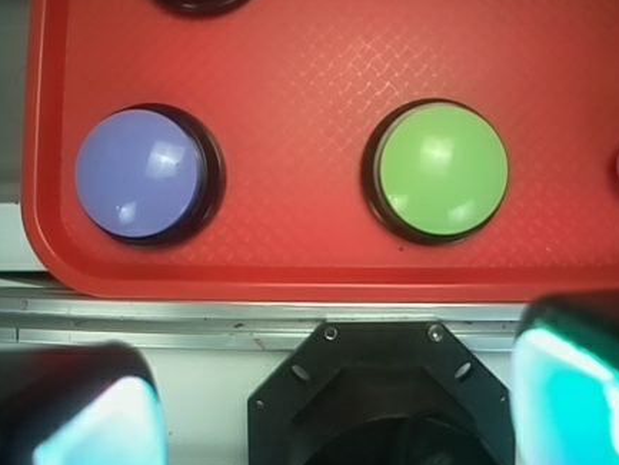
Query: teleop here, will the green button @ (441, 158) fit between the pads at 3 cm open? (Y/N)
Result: N
